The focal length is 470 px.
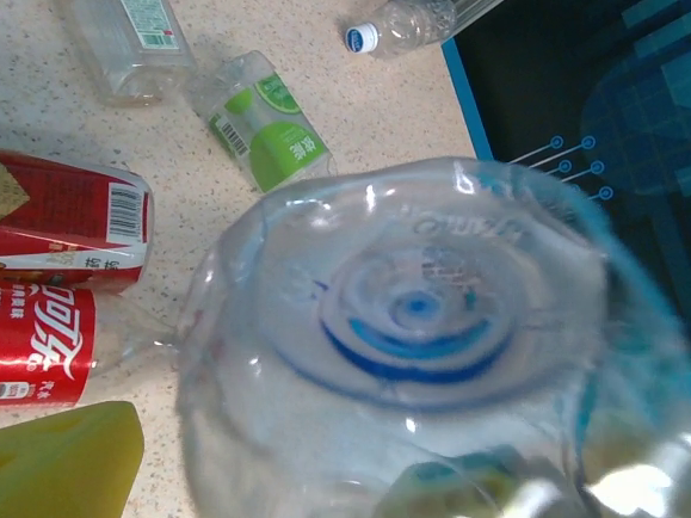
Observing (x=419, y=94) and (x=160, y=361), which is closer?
(x=160, y=361)

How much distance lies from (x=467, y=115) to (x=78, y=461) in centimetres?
70.7

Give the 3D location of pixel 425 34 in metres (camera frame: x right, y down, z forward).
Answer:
(0.097, -0.272, 0.557)

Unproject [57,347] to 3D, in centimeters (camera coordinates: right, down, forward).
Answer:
(-13.4, 4.2, 21.7)

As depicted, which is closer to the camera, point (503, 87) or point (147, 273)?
point (147, 273)

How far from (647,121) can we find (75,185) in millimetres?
631

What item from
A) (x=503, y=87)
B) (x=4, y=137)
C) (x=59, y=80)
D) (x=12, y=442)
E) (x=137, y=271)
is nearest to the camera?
(x=12, y=442)

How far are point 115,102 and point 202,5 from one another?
0.14 meters

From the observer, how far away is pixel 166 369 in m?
0.31

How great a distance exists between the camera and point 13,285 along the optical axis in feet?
0.72

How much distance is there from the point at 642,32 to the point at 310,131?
0.47 meters

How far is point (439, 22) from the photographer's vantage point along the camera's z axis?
566 millimetres

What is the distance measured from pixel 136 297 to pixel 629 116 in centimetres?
61.1

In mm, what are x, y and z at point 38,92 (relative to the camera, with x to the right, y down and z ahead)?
(-199, -108, 300)

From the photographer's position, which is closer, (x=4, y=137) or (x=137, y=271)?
(x=137, y=271)

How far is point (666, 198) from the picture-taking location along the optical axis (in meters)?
0.57

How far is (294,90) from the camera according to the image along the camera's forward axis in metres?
0.46

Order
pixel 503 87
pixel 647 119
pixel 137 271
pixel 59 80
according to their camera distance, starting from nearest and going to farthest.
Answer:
pixel 137 271 → pixel 59 80 → pixel 647 119 → pixel 503 87

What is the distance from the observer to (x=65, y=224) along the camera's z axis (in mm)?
230

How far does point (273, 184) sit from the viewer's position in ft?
1.21

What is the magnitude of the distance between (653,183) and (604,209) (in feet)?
0.21

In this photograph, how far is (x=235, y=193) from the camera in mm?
380

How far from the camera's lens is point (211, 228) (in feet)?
1.17
